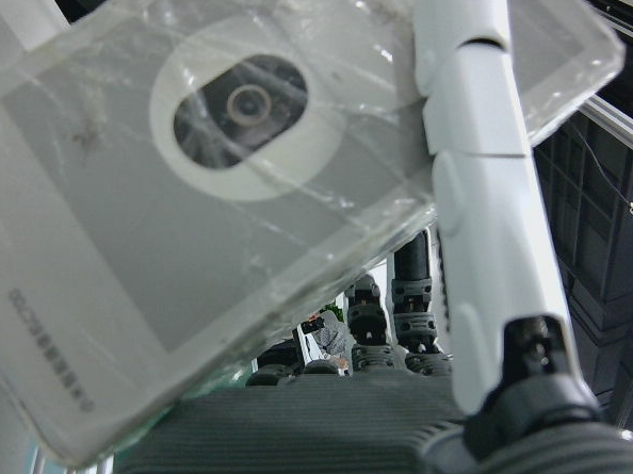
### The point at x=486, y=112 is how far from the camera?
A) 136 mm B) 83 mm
A

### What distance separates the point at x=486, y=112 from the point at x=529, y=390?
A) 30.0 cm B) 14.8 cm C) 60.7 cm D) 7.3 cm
D

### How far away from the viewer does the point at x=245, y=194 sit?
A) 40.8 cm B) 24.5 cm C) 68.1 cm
B

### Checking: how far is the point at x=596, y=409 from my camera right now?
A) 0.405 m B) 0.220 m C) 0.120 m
C

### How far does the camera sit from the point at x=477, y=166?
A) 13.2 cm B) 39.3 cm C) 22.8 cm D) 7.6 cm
A

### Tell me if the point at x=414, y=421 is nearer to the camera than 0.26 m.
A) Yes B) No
A

